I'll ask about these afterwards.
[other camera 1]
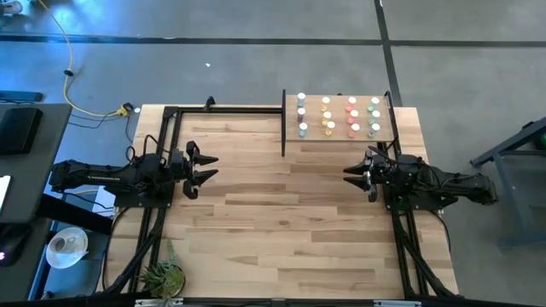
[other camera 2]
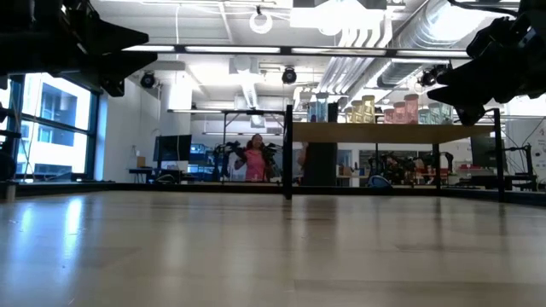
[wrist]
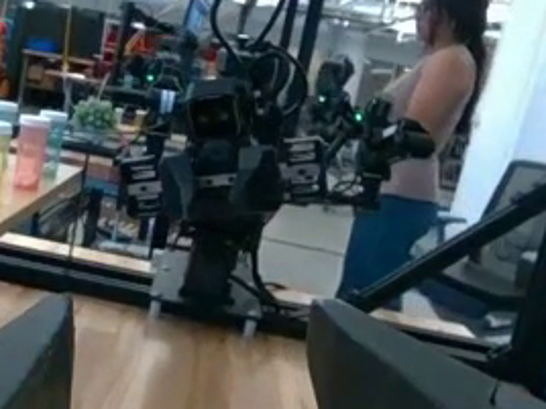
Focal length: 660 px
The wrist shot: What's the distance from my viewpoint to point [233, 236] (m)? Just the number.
0.725
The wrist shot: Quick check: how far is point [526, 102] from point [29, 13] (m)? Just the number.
3.070
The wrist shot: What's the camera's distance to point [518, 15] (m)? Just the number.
4.328
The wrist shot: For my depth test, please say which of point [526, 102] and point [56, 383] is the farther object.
point [526, 102]
